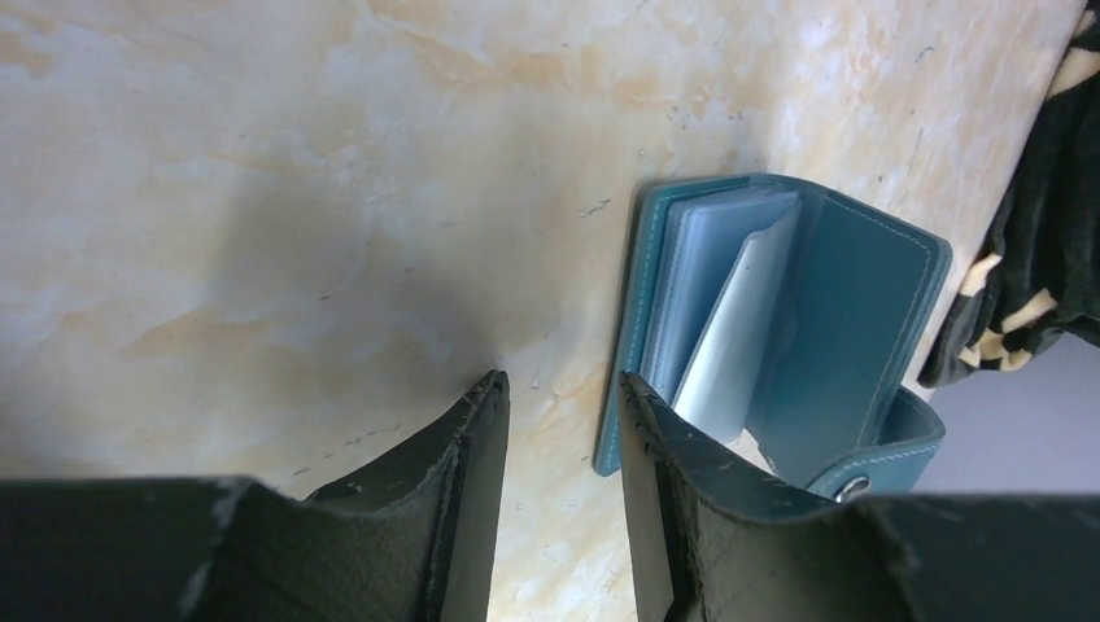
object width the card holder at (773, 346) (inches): 3.2
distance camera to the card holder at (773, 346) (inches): 7.8
